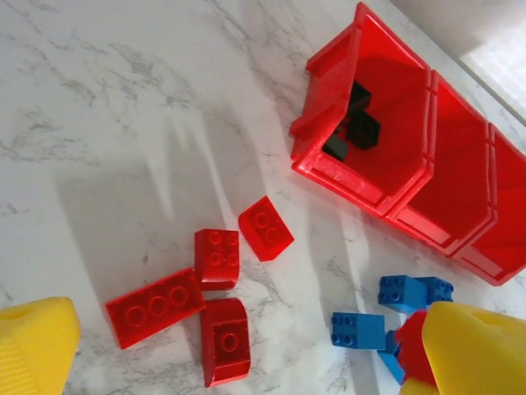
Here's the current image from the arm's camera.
Prompt: How far does the translucent red plastic bin seen at column 443, row 176 lie from the point of view of this shot?
Response: approximately 45.4 centimetres

Prompt: Estimate the vertical offset, in the gripper's frame, from the end-effector axis to the larger blue brick seen at column 360, row 331.
Response: down 17.8 centimetres

Prompt: Give the along-axis distance from the fingertip plane to the larger blue brick seen at column 360, row 331.
Response: approximately 15.2 centimetres

